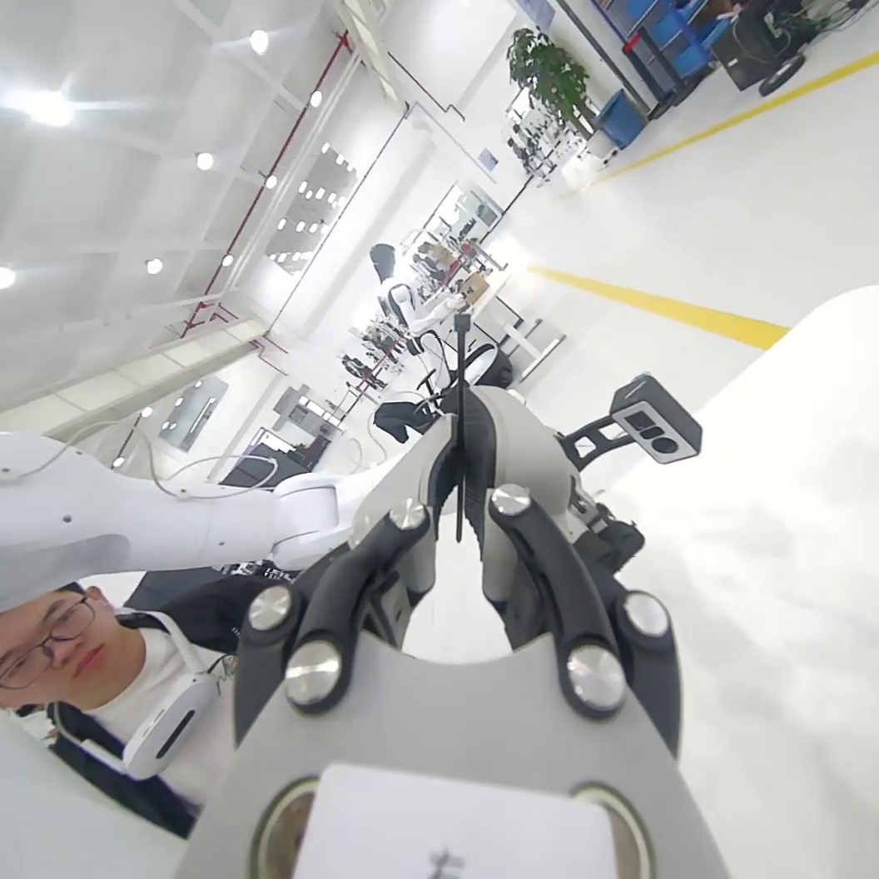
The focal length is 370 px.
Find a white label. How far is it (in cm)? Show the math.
Position in the image: (376, 822)
Endpoints: (310, 821), (608, 821)
Size in the image = 608 - 310 = 298 px
Real size ≈ 3.6 cm
Depth = focal length * real size / size in the image = 370 * 3.6 / 298 = 4.5 cm
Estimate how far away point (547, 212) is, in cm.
581.1
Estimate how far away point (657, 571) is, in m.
0.427
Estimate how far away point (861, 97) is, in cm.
173.0
